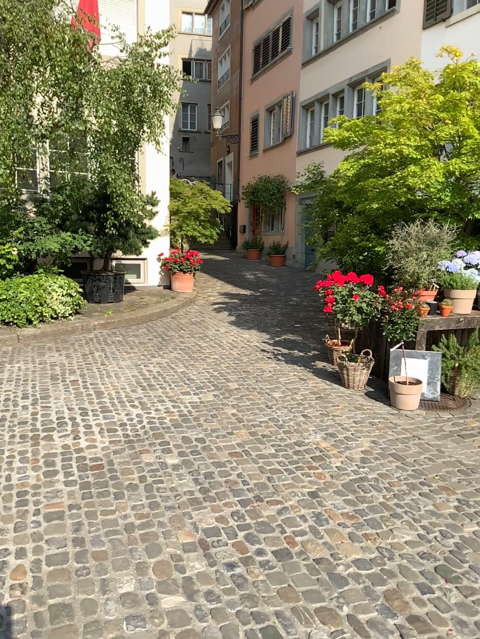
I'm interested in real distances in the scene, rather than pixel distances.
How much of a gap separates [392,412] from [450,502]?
148cm

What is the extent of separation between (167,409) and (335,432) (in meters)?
1.35

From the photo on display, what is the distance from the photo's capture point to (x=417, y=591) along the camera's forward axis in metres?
2.28

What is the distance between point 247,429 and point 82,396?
150 centimetres

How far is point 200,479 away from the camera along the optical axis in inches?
124

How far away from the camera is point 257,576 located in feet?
7.59

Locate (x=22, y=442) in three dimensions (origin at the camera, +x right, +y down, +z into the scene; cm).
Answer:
(-147, 83, 357)

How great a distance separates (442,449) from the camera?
376 centimetres

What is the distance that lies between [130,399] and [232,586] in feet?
8.12

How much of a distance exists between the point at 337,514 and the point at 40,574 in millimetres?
1495

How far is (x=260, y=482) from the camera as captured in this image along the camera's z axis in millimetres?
3168

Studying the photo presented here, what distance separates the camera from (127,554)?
242 cm

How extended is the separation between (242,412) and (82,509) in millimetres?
1806

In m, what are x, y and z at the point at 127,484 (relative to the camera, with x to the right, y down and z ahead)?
(-0.65, 0.96, 3.05)

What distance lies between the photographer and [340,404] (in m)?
4.67

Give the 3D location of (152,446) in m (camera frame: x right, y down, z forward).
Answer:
(-0.60, 0.87, 3.58)

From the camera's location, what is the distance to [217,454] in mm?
3518

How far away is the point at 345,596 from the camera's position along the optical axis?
87.4 inches
